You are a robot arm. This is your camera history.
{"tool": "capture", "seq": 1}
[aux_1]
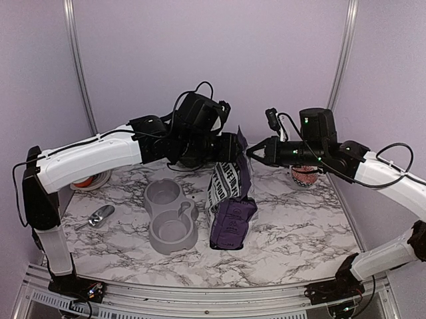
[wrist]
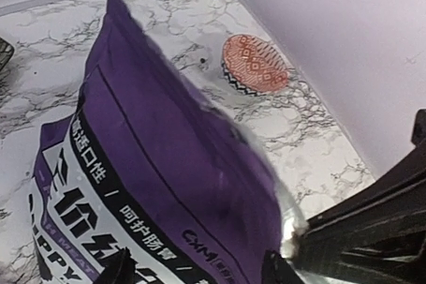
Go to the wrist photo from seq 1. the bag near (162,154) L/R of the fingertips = left
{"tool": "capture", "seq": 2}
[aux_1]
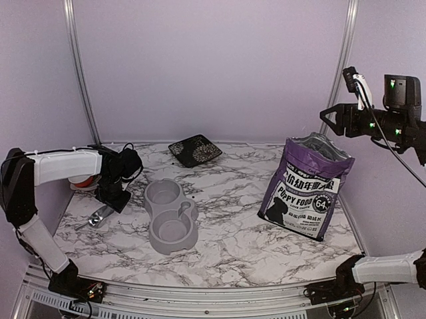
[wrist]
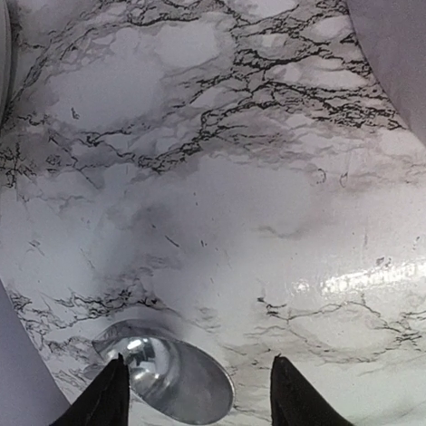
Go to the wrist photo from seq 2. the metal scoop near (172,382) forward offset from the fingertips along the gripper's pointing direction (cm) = 6.1
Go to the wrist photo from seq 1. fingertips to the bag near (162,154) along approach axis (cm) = 4.8
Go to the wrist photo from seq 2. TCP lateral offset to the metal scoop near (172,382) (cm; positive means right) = -1.7
